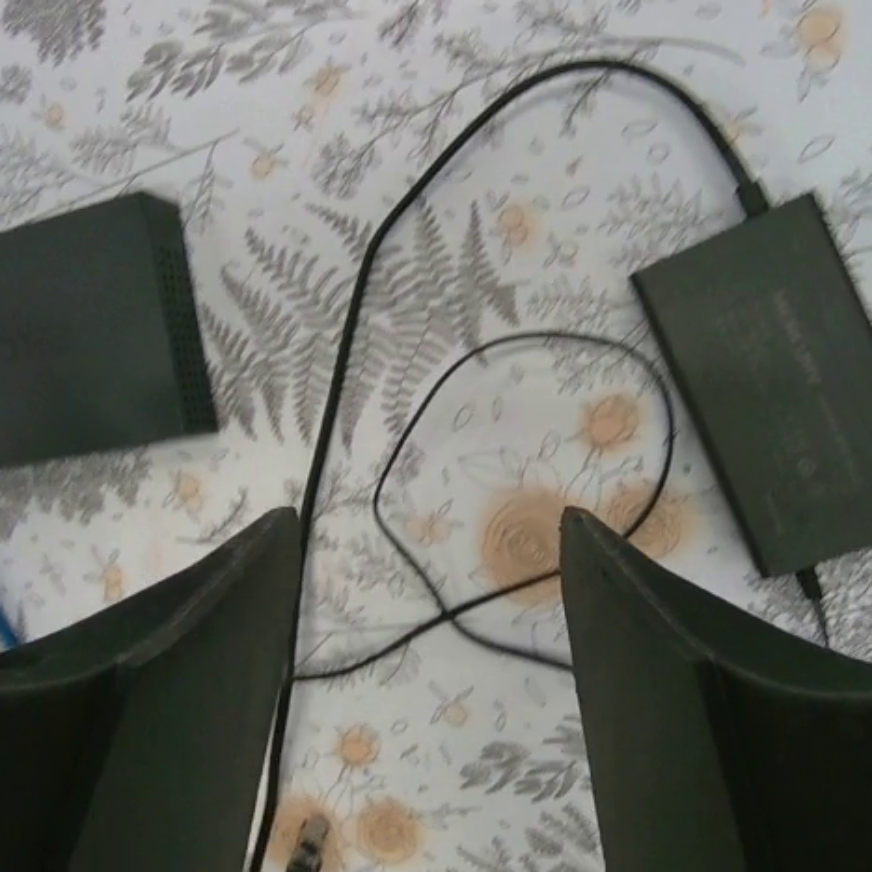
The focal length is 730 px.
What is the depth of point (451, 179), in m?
0.276
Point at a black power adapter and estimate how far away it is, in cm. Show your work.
Pixel: (789, 407)
Edge pixels: (721, 235), (860, 549)
Apparent size = sqrt((860 - 721)^2 + (549 - 235)^2) = 343 px
True size ≈ 10.3 cm
Distance = focal length * true size / apparent size = 730 * 10.3 / 343 = 21.9 cm
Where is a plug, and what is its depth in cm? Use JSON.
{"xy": [306, 841], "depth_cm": 31.9}
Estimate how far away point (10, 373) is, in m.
0.311
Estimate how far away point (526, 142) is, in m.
0.267
